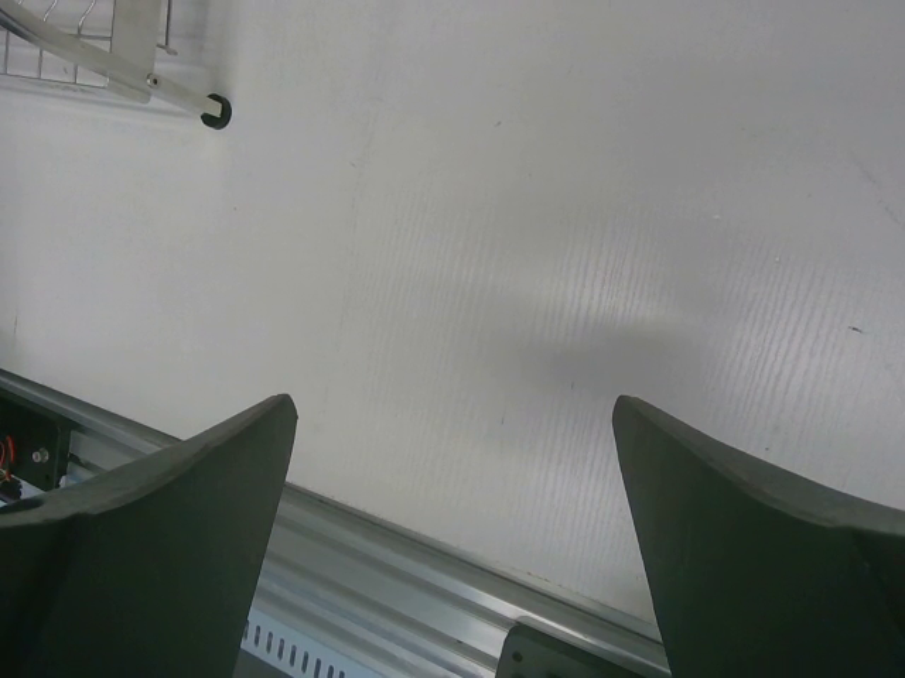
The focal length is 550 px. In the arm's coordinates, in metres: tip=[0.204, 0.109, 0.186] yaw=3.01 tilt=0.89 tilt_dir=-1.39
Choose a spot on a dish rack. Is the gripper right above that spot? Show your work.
Dish rack: pixel (71, 45)
Spot straight below the gripper: (564, 362)
Error right in the image: about -0.241 m
Error up in the image: about 0.172 m
Image right, in the arm's axes = (cos(yaw), sin(yaw)) = (cos(3.01), sin(3.01)) = (-0.991, 0.131)
Image up, in the arm's axes = (-sin(yaw), cos(yaw)) = (-0.131, -0.991)
Move = error right * image right + error up * image up = -0.241 * (-0.991, 0.131) + 0.172 * (-0.131, -0.991) = (0.216, -0.202) m
New position = tip + move = (0.204, 0.109) + (0.216, -0.202) = (0.420, -0.093) m
Distance to move = sqrt(0.216^2 + (-0.202)^2) = 0.296 m
Lined up (within 0.02 m)? 0.296 >= 0.02, so no
